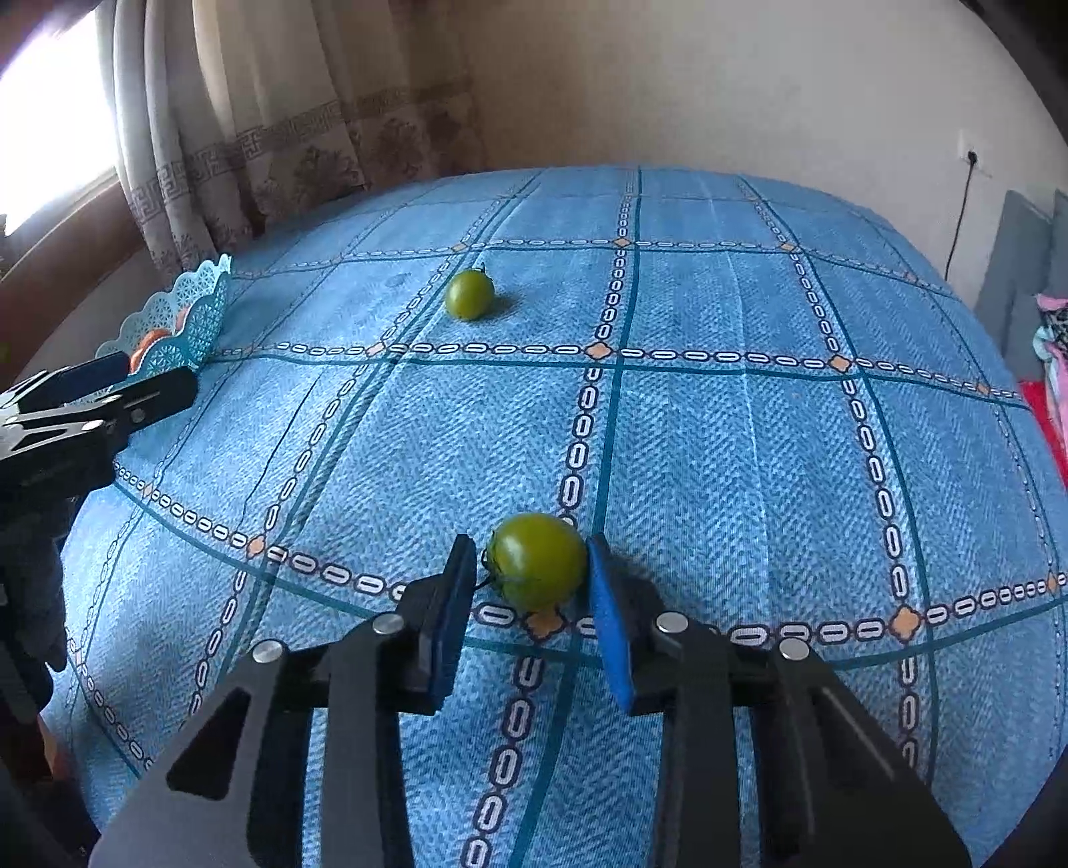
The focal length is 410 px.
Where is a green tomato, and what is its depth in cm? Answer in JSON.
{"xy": [535, 555], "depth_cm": 10.6}
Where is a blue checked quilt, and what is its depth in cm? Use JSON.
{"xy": [728, 374], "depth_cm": 17.0}
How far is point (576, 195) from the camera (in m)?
0.35
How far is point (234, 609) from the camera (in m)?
0.13
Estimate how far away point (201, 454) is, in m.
0.19
